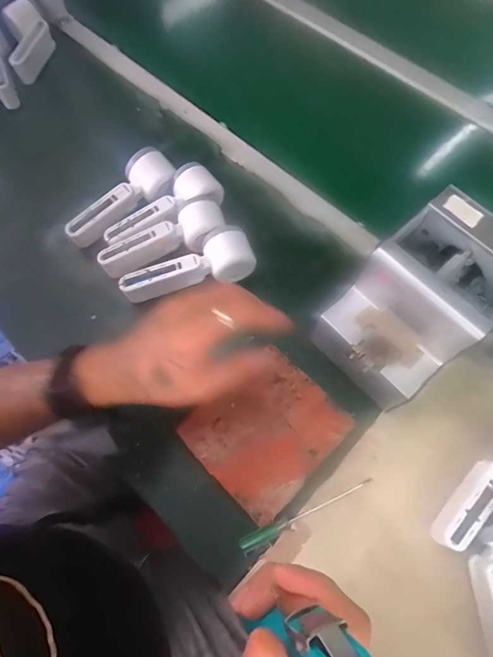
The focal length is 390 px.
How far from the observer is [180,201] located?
503 mm

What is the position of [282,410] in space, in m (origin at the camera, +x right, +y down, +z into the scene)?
(0.038, 0.088, 0.415)

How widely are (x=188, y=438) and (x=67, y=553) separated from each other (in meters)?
0.27

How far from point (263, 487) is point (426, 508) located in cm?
18.1

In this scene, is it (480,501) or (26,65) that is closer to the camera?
(480,501)

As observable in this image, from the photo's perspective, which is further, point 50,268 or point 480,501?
point 50,268

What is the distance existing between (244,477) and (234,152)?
458 mm

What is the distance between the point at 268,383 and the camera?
421 mm

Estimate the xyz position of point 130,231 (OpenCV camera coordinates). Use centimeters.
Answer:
(-14.6, -12.2, 48.5)

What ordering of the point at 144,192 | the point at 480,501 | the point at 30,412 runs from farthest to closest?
the point at 144,192 → the point at 480,501 → the point at 30,412

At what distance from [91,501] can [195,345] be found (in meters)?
0.36

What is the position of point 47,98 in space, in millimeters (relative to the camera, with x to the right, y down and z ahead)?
(-338, -390, 656)

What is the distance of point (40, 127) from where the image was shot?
27.63 inches

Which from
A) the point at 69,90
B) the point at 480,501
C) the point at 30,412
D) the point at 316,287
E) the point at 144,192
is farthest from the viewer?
the point at 69,90

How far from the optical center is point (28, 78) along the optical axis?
0.60 meters

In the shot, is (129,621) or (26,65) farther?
(26,65)

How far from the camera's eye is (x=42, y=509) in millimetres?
505

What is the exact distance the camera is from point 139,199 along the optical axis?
512 mm

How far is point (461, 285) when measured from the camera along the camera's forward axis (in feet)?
1.36

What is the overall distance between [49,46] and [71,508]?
67.1cm

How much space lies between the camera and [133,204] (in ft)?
1.67

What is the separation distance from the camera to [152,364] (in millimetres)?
317

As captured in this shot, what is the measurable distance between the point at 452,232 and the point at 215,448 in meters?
0.33
